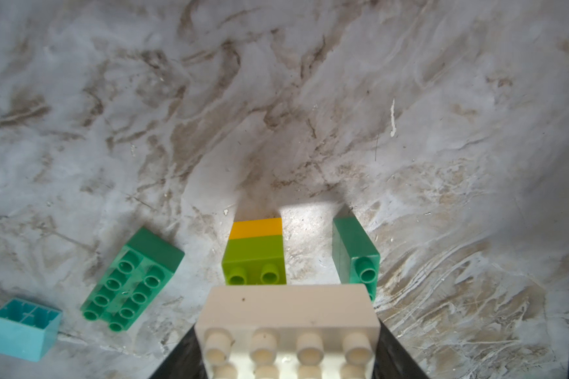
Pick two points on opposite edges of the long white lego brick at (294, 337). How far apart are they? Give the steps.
True size ≈ 6.2 cm
Endpoints: (197, 337), (378, 337)
Apparent size = 378 − 197 = 181 px
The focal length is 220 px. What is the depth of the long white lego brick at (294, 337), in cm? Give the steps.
Distance = focal length × true size ÷ apparent size = 220 × 6.2 ÷ 181 = 7.5 cm
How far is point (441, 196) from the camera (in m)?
0.144
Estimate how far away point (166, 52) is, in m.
0.104
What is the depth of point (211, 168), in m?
0.128
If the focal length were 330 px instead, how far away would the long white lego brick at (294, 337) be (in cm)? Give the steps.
Distance = focal length × true size ÷ apparent size = 330 × 6.2 ÷ 181 = 11.3 cm
